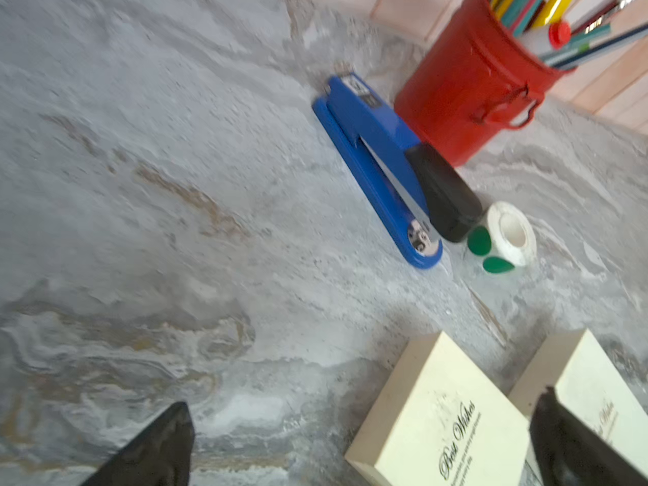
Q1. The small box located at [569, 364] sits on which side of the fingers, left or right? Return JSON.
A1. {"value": "right"}

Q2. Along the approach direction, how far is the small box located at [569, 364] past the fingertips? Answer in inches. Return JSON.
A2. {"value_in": 4.2}

